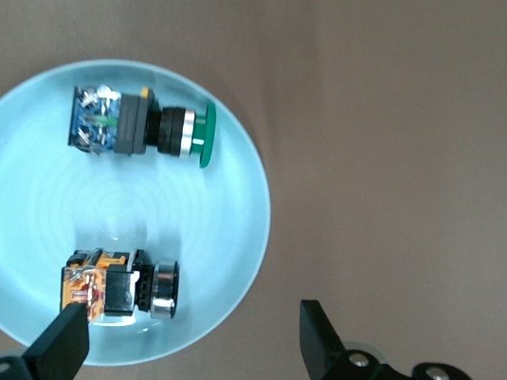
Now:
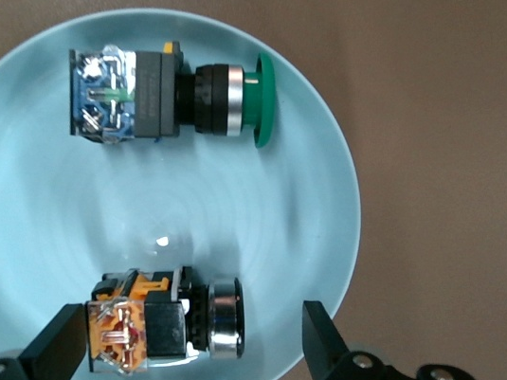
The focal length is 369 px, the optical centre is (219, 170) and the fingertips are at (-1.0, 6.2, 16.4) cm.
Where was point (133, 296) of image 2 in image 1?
[98, 266]
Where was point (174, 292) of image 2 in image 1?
[129, 266]
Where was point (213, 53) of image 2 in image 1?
[176, 97]
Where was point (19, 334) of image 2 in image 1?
[4, 292]
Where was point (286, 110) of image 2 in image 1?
[225, 144]
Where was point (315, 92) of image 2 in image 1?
[245, 135]
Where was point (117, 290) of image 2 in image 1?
[86, 262]
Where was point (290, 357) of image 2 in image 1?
[210, 323]
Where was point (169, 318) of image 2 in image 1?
[123, 284]
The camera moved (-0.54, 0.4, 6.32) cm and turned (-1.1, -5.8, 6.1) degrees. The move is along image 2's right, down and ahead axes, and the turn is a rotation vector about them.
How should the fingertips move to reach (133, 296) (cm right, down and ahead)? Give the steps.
Same point in image 1: (98, 266)
Lens distortion: small
Without the rotation = (98, 266) rotated by (1.1, 5.8, -6.1) degrees = (149, 266)
Disparity in y = 266 - 296 = -30 px
Pixels from centre = 266 - 170 = 96 px
Depth = (focal length · move down - pixels from centre · move ahead) / disparity = (369 · 0.4 - 96 · 6.32) / (-30) = (147.6 - 606.72) / (-30) = -459.12 / (-30) = 15.3 cm
Right of the camera = (x - centre x) · depth / focal length = (133 - 219) · 15.3 / 369 = -3.6 cm
Down from the camera = (y - centre y) · depth / focal length = (296 - 170) · 15.3 / 369 = 5.2 cm
Offset = (right, down, depth) - fingertips = (-3.6, 5.2, 15.3) - (-1.0, 6.2, 16.4) = (-2.6, -1.0, -1.1) cm
Between the fingers? maybe
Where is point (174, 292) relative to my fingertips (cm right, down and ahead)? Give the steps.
Same point in image 1: (129, 266)
Lens distortion: small
Without the rotation = (129, 266) rotated by (1.1, 5.8, -6.1) degrees = (178, 264)
Disparity in y = 264 - 292 = -28 px
Pixels from centre = 264 - 170 = 94 px
Depth = (focal length · move down - pixels from centre · move ahead) / disparity = (369 · 0.4 - 94 · 6.32) / (-28) = (147.6 - 594.08) / (-28) = -446.48 / (-28) = 15.9 cm
Right of the camera = (x - centre x) · depth / focal length = (174 - 219) · 15.9 / 369 = -1.9 cm
Down from the camera = (y - centre y) · depth / focal length = (292 - 170) · 15.9 / 369 = 5.3 cm
Offset = (right, down, depth) - fingertips = (-1.9, 5.3, 15.9) - (-1.0, 6.2, 16.4) = (-0.9, -0.9, -0.5) cm
Between the fingers? maybe
